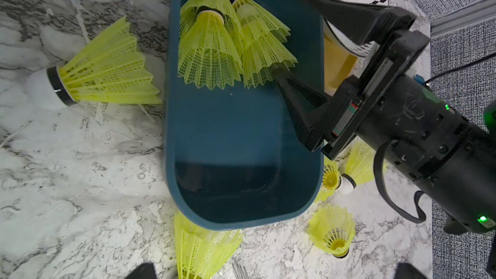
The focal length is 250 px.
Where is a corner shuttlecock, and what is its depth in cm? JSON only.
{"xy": [264, 31], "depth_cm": 24.0}
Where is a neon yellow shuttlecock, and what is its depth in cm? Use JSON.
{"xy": [332, 225], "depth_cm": 33.1}
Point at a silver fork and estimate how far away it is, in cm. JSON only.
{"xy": [239, 272], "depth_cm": 26.5}
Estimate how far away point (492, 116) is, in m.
0.13
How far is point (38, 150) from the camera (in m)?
0.17
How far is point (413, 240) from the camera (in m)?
0.54
